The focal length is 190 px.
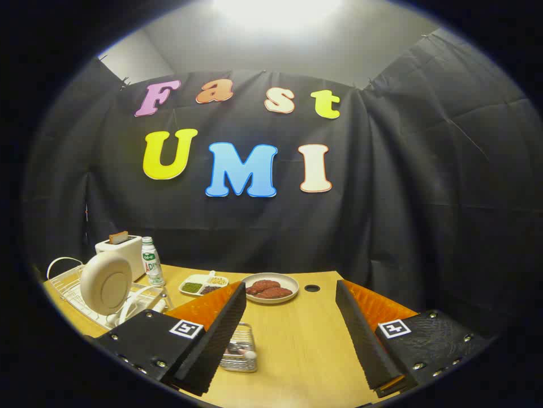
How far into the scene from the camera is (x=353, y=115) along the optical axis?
997mm

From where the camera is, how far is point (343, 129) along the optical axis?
3.207 feet

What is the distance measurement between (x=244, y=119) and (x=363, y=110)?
2.595ft

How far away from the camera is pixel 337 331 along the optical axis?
0.945 feet

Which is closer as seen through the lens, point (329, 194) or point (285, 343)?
point (285, 343)

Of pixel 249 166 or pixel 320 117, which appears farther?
pixel 320 117

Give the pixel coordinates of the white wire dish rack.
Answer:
(67,284)

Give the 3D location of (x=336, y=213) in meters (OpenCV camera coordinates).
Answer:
(0.323, 0.052, 0.880)

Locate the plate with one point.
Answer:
(106, 281)

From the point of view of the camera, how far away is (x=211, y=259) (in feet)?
2.67

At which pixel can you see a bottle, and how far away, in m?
[152, 262], 0.479 m

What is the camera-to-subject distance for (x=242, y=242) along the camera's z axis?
844 millimetres

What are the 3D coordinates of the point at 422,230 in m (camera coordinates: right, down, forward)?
(0.620, 0.120, 0.576)

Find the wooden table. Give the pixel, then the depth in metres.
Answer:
(296, 345), 0.258 metres

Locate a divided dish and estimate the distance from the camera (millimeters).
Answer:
(203, 284), 532 millimeters

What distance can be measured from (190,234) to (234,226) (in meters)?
0.22

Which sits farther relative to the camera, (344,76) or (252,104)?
(344,76)

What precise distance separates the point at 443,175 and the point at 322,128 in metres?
0.72

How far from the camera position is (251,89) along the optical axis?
94.6cm

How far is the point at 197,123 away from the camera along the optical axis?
0.87m

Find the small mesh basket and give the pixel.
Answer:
(242, 343)

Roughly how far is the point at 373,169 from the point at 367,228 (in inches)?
15.40

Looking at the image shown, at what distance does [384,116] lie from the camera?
823 mm
